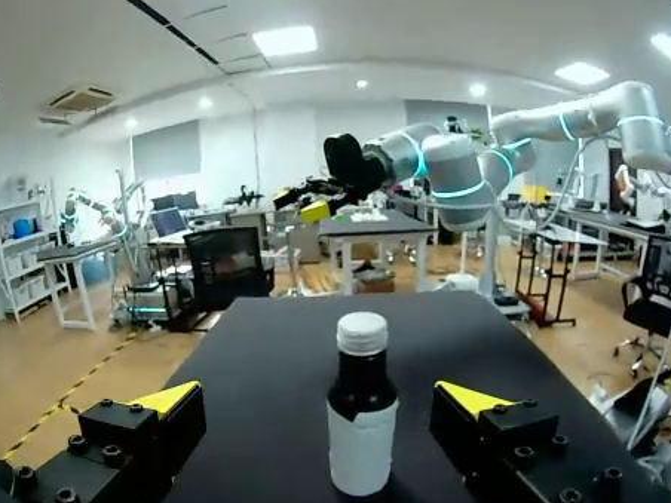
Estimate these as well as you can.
(1) Quick one: depth of the bottle at column 361, row 413?
(1) 0.23 meters
(2) 0.38 meters
Solution: (1) 0.23 meters
(2) Does point column 371, row 37 or point column 190, row 174 sit farther from the camera?
(1) point column 190, row 174
(2) point column 371, row 37
Solution: (1) point column 190, row 174
(3) How far is point column 259, row 122 from where the picture was taken?
(1) 8.43 meters
(2) 4.46 meters
(3) 15.94 meters
Solution: (2) 4.46 meters
(4) Can you tell how far point column 80, row 104 is from the camera?
(1) 1.31 meters
(2) 5.81 meters
(3) 2.76 meters
(4) 0.62 meters
Solution: (3) 2.76 meters
